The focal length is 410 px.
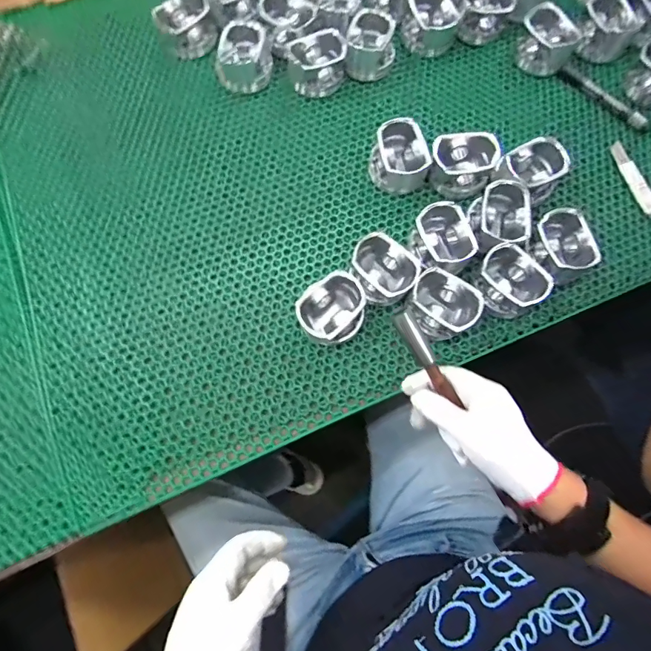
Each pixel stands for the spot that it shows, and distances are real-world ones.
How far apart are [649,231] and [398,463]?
445 millimetres

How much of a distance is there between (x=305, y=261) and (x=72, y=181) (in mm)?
323

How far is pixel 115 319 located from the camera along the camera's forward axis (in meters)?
0.485

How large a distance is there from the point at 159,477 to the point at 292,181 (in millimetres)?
387

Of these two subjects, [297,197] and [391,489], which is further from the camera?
[391,489]

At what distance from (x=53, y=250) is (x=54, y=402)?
0.186 metres

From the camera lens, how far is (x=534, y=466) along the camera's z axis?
0.364 meters

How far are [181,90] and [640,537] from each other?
718mm

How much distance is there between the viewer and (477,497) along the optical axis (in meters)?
0.513

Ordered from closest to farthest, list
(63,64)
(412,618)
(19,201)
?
(412,618) → (19,201) → (63,64)

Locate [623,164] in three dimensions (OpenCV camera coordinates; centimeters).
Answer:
(38.6, -20.8, 53.6)

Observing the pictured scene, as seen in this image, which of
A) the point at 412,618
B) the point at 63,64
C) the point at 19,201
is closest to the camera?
the point at 412,618

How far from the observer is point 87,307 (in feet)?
1.596

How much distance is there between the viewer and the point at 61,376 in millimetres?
466

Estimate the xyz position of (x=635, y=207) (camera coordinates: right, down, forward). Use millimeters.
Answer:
(391, -148, 522)

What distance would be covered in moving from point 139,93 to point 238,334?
1.251 feet

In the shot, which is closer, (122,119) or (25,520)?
(25,520)

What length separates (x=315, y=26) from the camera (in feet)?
1.884

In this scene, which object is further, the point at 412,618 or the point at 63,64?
the point at 63,64

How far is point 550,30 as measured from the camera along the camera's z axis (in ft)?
1.826

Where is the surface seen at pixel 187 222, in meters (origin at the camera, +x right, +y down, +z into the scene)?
(-0.175, -0.130, 0.522)

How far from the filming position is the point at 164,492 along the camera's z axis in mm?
440

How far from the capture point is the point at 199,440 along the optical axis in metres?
0.449
